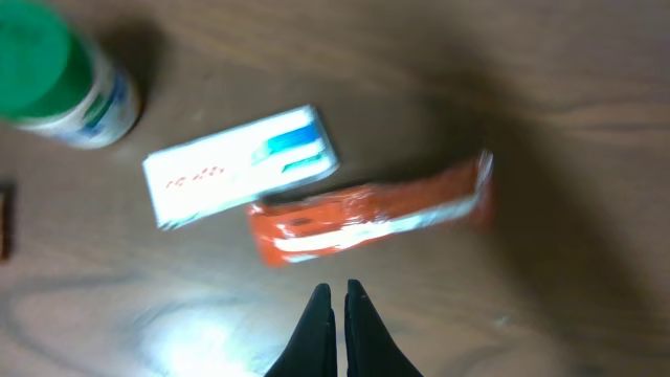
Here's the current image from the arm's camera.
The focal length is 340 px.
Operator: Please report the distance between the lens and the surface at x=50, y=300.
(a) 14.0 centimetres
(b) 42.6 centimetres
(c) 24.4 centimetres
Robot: (c) 24.4 centimetres
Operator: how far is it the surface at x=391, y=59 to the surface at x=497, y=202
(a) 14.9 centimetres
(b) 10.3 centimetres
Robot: (a) 14.9 centimetres
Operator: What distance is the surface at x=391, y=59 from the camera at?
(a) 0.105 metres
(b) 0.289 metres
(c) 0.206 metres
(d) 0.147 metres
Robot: (b) 0.289 metres
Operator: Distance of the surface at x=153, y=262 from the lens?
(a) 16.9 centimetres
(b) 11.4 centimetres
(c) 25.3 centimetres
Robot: (c) 25.3 centimetres
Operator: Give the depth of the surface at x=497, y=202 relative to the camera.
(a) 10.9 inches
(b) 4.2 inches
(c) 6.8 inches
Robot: (a) 10.9 inches
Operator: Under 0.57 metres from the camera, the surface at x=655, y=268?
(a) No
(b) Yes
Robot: (b) Yes
